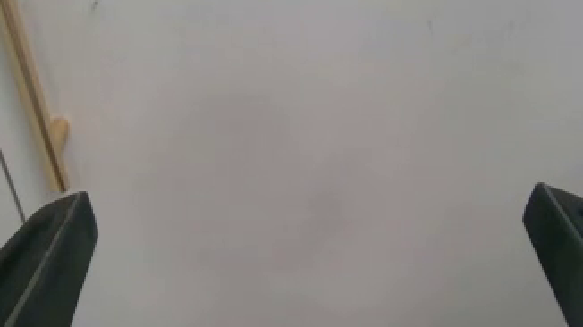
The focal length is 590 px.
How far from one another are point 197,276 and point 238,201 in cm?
6.9

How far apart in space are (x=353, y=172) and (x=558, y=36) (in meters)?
0.129

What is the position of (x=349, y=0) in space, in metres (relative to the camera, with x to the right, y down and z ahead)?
(0.028, -0.078, 0.293)

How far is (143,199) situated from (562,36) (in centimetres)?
24.7

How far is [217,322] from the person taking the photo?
41.0 centimetres

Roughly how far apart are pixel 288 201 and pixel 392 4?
127mm

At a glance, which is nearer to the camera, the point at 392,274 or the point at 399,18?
the point at 399,18

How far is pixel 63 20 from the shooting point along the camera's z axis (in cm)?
28.5

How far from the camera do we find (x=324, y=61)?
1.014ft

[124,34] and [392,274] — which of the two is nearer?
[124,34]

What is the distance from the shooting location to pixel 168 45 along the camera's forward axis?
297 millimetres

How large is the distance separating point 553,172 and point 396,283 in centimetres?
12.4

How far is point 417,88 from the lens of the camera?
322mm

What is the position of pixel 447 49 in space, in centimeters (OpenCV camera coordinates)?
(8.0, -5.8, 31.1)

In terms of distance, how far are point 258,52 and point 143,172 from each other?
0.098 meters

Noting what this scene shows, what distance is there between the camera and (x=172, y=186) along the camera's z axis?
343mm

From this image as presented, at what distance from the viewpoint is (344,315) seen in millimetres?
417

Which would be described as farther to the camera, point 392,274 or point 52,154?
point 392,274

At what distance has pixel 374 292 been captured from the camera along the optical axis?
406mm

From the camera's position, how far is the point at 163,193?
0.345 m

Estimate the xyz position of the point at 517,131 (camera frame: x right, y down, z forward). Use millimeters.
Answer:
(130, -18, 343)
